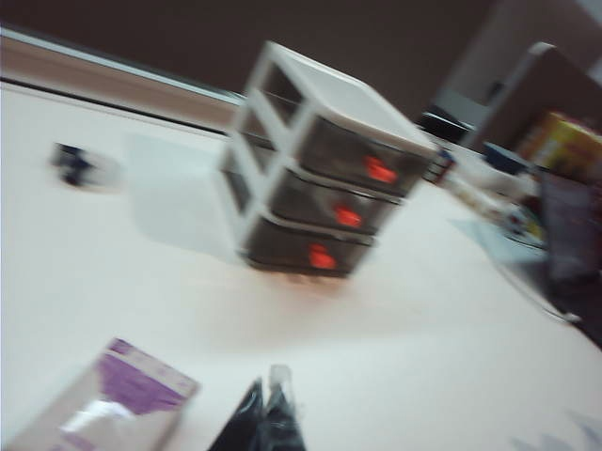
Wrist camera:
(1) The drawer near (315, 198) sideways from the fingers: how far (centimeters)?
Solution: Right 1.2 cm
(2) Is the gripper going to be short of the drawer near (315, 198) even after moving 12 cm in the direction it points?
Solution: Yep
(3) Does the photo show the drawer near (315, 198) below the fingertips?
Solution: Nope
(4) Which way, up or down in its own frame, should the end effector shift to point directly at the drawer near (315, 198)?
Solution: Down
